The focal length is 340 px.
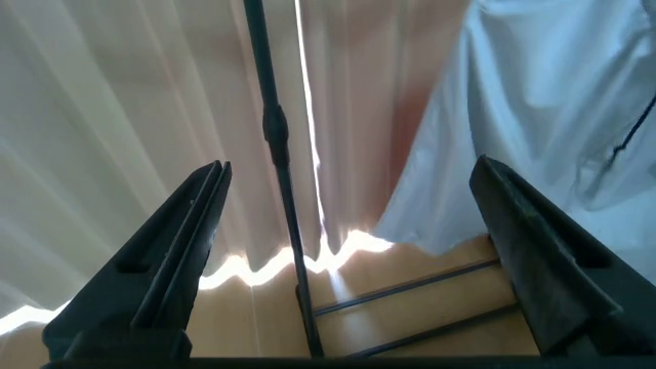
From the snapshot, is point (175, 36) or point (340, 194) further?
point (340, 194)

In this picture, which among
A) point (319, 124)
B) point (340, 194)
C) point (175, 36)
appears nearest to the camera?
point (175, 36)

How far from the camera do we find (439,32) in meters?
0.76

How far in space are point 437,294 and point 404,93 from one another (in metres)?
0.68

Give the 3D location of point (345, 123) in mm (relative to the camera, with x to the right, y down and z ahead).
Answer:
(56, -150, 854)

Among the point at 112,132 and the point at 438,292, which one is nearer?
the point at 112,132

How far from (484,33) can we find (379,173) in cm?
64.9

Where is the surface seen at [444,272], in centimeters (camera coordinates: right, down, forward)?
(41.9, 31.4, 115.6)

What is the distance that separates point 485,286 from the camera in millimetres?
1110

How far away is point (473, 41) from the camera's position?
1.260ft

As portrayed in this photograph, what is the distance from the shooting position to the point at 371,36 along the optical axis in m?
0.72

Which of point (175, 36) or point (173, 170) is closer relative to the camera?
point (175, 36)

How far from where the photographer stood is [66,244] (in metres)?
0.91

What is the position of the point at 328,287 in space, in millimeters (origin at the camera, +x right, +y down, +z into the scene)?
(15, 363, 1146)

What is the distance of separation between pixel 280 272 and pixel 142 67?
31.25 inches

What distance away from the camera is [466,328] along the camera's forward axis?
1.02m

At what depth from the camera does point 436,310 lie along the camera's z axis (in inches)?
42.01

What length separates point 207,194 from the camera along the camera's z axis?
4.06 inches

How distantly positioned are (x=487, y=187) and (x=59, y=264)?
120.9 centimetres

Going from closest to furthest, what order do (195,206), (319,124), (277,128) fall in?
(195,206)
(277,128)
(319,124)

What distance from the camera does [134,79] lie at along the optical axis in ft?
2.20

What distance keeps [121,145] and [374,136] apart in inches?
24.40

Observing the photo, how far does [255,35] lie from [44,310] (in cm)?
127.3
